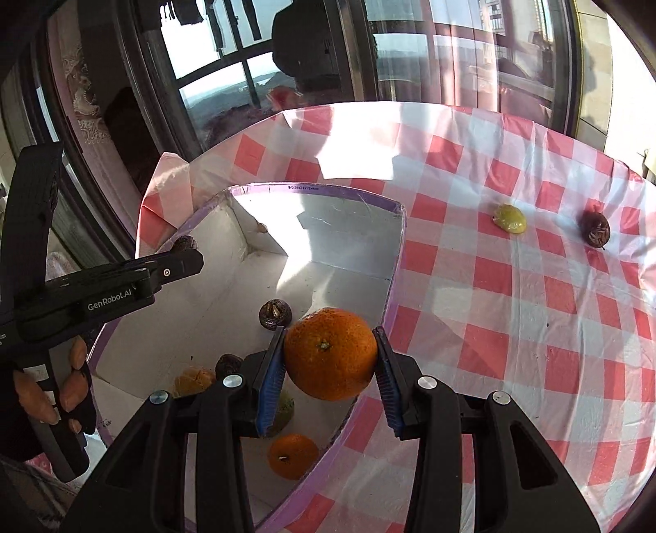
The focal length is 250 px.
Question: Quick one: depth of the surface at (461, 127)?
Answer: About 31.1 centimetres

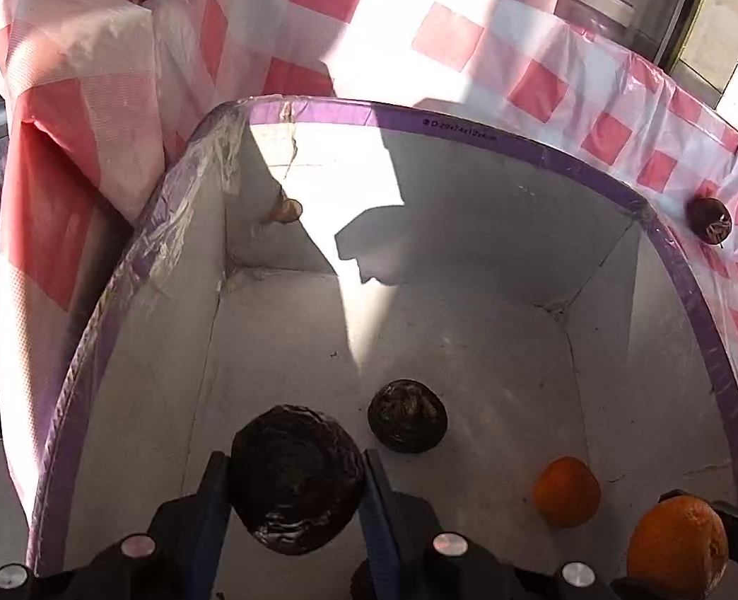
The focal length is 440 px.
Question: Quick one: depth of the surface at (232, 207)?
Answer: About 22.8 centimetres

